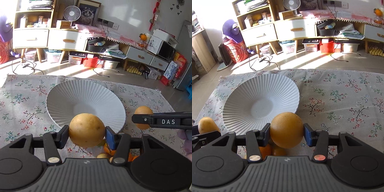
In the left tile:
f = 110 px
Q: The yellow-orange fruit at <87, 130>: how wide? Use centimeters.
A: 3.9
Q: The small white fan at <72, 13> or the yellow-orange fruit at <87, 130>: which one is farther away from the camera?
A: small white fan
